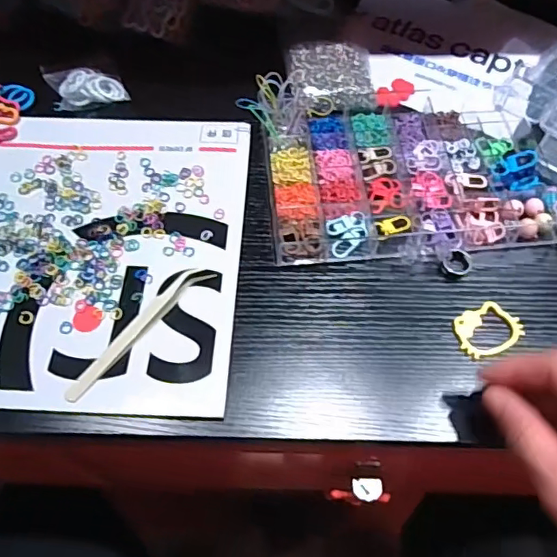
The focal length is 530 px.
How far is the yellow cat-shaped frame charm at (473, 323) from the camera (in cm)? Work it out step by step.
Edge pixels: (459, 346), (519, 319)
Actual size parallel to the image plane: about 4.4 cm
Size in the image = sqrt((519 - 459)^2 + (346 - 319)^2) = 66 px
Depth = focal length * actual size / size in the image = 530 * 4.4 / 66 = 35.3 cm
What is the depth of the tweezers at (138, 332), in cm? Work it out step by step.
Edge pixels: (64, 396), (204, 270)
Actual size parallel to the image plane: about 12.4 cm
Size in the image = sqrt((204 - 64)^2 + (396 - 270)^2) = 188 px
Depth = focal length * actual size / size in the image = 530 * 12.4 / 188 = 35.0 cm
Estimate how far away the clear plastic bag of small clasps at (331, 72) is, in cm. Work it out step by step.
Edge pixels: (288, 77), (370, 77)
Actual size parallel to the image plane: about 7.2 cm
Size in the image = 370 - 288 = 82 px
Depth = focal length * actual size / size in the image = 530 * 7.2 / 82 = 46.5 cm
